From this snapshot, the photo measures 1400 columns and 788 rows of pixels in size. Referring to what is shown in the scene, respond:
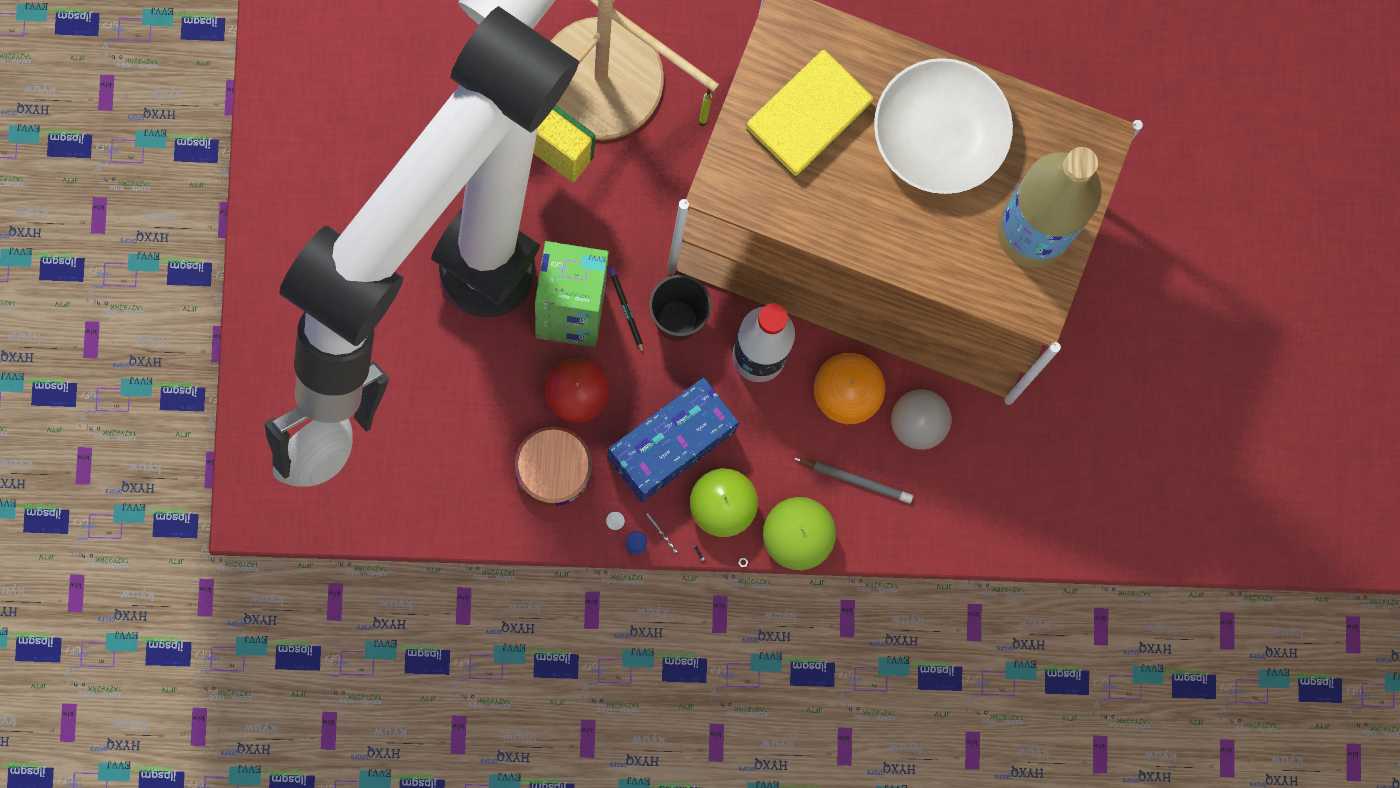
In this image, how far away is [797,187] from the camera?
328.7 centimetres

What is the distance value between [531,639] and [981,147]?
125.7cm

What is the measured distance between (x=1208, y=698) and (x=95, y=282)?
5.253 ft

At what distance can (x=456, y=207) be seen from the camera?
11.846 feet

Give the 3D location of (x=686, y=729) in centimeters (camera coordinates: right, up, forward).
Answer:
(-1.8, -44.7, 427.5)

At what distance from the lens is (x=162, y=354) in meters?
4.324

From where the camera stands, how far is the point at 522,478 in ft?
11.577

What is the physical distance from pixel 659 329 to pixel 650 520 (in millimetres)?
213

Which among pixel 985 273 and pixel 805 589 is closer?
pixel 985 273

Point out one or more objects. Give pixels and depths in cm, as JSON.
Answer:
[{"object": "can", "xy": [553, 466], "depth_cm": 353.2}, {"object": "bowl", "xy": [317, 453], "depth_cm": 328.8}]

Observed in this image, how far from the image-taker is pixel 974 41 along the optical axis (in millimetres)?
3670

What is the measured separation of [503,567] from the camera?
429.9 cm

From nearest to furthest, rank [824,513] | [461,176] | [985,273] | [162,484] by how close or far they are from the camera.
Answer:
[461,176] → [985,273] → [824,513] → [162,484]

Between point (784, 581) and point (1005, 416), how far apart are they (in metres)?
0.782

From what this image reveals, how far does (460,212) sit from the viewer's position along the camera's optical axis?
346.2 centimetres

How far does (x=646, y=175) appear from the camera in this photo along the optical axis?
362.7 centimetres

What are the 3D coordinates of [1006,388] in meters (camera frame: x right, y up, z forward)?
(0.343, 0.006, 3.597)

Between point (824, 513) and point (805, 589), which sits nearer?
point (824, 513)
